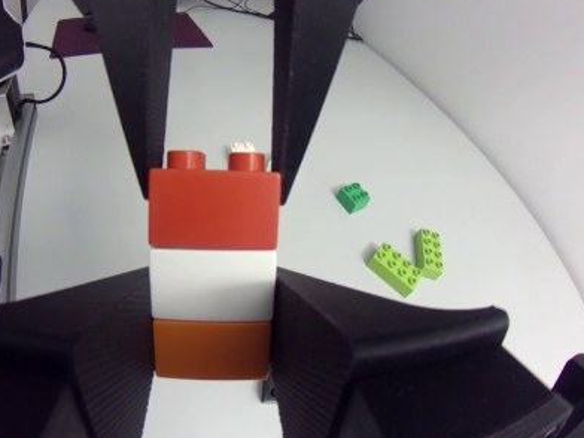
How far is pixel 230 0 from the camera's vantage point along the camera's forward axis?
920 mm

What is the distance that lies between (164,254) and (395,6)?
3.337 ft

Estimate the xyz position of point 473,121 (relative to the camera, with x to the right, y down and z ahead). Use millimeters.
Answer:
(455, -217, 722)

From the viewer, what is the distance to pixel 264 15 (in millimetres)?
869

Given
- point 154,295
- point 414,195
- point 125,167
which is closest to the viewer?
point 154,295

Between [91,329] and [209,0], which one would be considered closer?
[91,329]

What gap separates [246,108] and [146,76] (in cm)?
47.9

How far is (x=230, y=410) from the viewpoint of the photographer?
0.25m

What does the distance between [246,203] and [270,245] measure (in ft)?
0.04

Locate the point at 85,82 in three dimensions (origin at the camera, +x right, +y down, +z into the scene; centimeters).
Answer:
(-33.6, -22.5, 45.3)

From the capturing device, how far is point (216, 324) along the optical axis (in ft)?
0.27

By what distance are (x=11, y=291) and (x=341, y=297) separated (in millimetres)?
298

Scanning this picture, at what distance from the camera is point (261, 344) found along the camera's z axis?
8.5 cm

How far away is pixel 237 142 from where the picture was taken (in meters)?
0.46

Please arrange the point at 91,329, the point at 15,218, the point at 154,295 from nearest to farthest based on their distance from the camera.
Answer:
the point at 91,329 → the point at 154,295 → the point at 15,218

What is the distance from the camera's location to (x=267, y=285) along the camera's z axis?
8.3 centimetres

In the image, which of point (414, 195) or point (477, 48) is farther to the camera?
point (477, 48)

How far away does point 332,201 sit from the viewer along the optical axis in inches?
17.24

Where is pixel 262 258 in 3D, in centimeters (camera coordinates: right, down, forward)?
(-0.7, 1.0, 8.1)

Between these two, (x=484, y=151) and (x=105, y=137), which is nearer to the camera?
(x=105, y=137)

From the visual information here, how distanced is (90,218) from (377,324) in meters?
0.34

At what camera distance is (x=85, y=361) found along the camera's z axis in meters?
0.04

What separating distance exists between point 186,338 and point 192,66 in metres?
0.60
